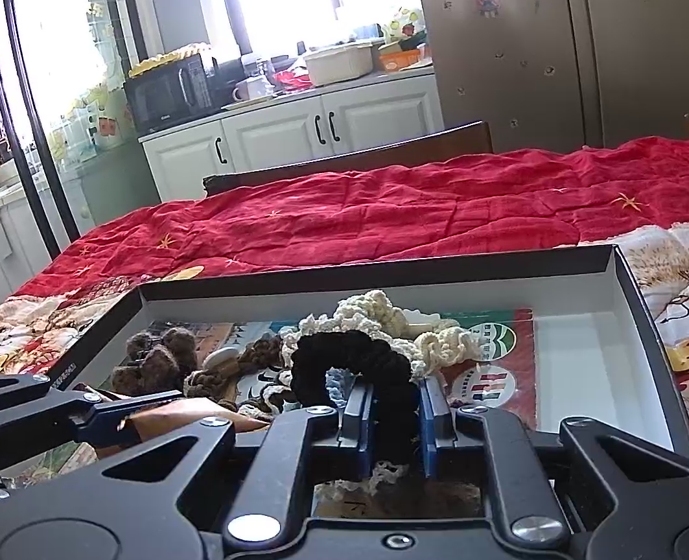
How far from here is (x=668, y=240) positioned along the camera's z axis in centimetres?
26.3

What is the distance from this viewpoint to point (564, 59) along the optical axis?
3.542 feet

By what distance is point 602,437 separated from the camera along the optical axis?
0.251ft

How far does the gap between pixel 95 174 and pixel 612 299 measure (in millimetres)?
2200

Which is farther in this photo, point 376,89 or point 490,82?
point 376,89

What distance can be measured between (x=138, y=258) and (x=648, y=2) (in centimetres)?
129.9

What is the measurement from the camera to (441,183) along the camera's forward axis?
46.7 cm

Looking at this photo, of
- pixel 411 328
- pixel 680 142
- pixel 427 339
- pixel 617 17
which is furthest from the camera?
pixel 617 17

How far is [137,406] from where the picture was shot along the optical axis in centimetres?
18.2

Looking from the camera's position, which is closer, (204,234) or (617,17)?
(204,234)

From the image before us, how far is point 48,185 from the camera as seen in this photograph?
1.649 metres

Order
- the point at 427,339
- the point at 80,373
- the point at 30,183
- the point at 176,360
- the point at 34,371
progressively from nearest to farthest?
1. the point at 427,339
2. the point at 176,360
3. the point at 80,373
4. the point at 34,371
5. the point at 30,183

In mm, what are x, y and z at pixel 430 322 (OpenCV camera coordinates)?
(40, 20, 225)

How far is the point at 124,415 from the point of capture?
178 millimetres

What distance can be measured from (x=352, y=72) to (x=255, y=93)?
1.330 feet

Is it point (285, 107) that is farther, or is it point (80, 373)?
point (285, 107)

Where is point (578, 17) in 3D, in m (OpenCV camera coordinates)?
(0.590, -0.685, 1.012)

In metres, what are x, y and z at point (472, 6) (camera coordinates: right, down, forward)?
(0.317, -0.715, 1.085)

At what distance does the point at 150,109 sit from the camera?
1939mm

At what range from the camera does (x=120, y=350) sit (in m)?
0.306

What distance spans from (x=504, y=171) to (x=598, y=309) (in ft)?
0.813

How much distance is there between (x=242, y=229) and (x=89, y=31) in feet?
6.757

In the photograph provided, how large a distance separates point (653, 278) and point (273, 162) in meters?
1.747
